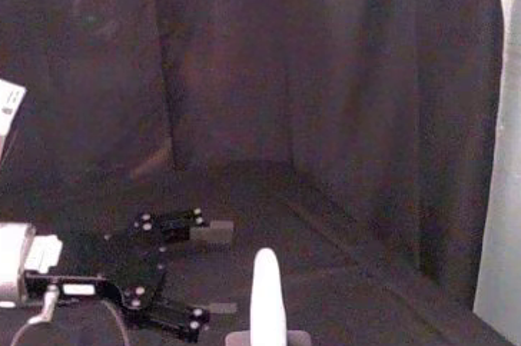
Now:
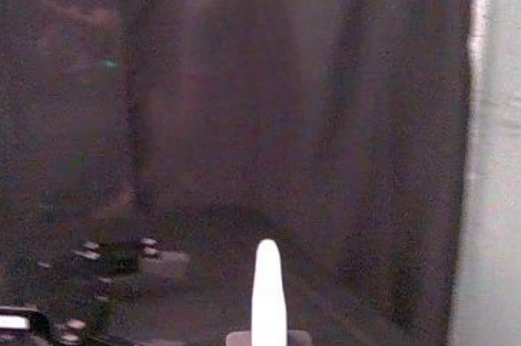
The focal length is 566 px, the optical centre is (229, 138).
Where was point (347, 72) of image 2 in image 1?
[376, 26]
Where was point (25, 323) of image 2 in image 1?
[93, 290]
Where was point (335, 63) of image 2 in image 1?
[364, 18]
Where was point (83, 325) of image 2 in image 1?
[145, 291]
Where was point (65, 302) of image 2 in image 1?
[127, 271]
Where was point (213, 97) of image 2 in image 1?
[245, 56]
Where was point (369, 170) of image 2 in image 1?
[399, 122]
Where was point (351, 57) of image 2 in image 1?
[380, 12]
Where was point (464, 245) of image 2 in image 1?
[491, 192]
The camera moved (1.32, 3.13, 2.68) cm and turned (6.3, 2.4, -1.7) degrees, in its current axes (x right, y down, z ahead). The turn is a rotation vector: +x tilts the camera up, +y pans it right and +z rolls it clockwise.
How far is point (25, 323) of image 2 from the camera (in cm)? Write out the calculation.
Same point in image 1: (93, 290)
Lens distortion: small
With the camera's turn undone = (93, 290) rotated by (-6.3, -2.4, 1.7) degrees = (56, 356)
Parallax in y = 356 - 323 = 33 px
Pixels from centre = 356 - 138 = 218 px
Depth = (focal length * move down - pixels from centre * move ahead) / parallax = (566 * 3.13 - 218 * 2.68) / 33 = (1771.58 - 584.24) / 33 = 1187.34 / 33 = 36.0 cm
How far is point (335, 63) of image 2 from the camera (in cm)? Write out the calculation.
Same point in image 1: (364, 18)
Lens distortion: small
With the camera's turn undone = (364, 18) rotated by (-6.3, -2.4, 1.7) degrees = (340, 86)
Parallax in y = 86 - 63 = 23 px
Pixels from centre = 86 - 138 = -52 px
Depth = (focal length * move down - pixels from centre * move ahead) / parallax = (566 * 3.13 - (-52) * 2.68) / 23 = (1771.58 - (-139.36)) / 23 = 1910.94 / 23 = 83.1 cm
